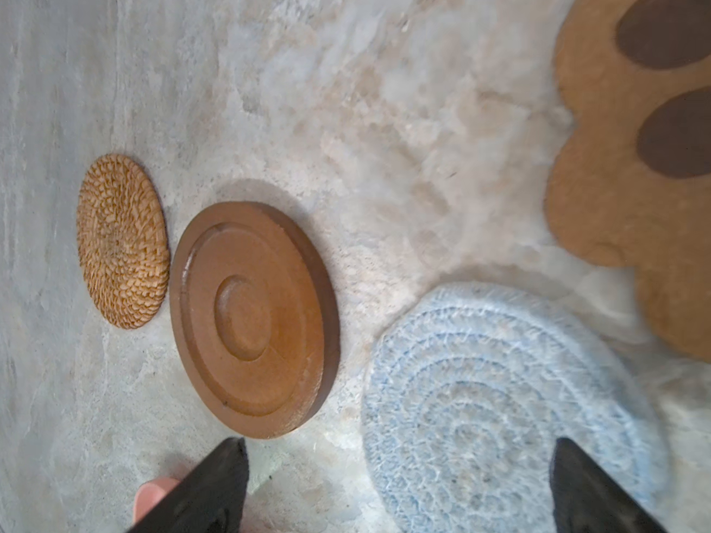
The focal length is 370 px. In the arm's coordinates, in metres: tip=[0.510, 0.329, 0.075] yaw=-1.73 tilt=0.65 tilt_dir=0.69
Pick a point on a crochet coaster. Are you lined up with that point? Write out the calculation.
Crochet coaster: at (493, 376)
Going straight down, the gripper lands at: (447, 392)
Error right in the image ~ 0.017 m
Error up in the image ~ 0.009 m
Image right, in the arm's axes = (cos(yaw), sin(yaw)) = (cos(-1.73), sin(-1.73)) = (-0.159, -0.987)
Image up, in the arm's axes = (-sin(yaw), cos(yaw)) = (0.987, -0.159)
Move = error right * image right + error up * image up = 0.017 * (-0.159, -0.987) + 0.009 * (0.987, -0.159) = (0.006, -0.018) m
New position = tip + move = (0.510, 0.329) + (0.006, -0.018) = (0.516, 0.311) m
Length of the move = sqrt(0.006**2 + (-0.018)**2) = 0.019 m
Lined up (within 0.02 m)? 0.019 < 0.02, so yes
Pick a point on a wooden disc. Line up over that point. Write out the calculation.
Wooden disc: at (254, 313)
Going straight down, the gripper lands at: (447, 392)
Error right in the image ~ -0.099 m
Error up in the image ~ 0.018 m
Image right, in the arm's axes = (cos(yaw), sin(yaw)) = (cos(-1.73), sin(-1.73)) = (-0.159, -0.987)
Image up, in the arm's axes = (-sin(yaw), cos(yaw)) = (0.987, -0.159)
Move = error right * image right + error up * image up = -0.099 * (-0.159, -0.987) + 0.018 * (0.987, -0.159) = (0.034, 0.095) m
New position = tip + move = (0.510, 0.329) + (0.034, 0.095) = (0.544, 0.424) m
Length of the move = sqrt(0.034**2 + 0.095**2) = 0.101 m
Lined up before moving (within 0.02 m)? 0.101 >= 0.02, so no
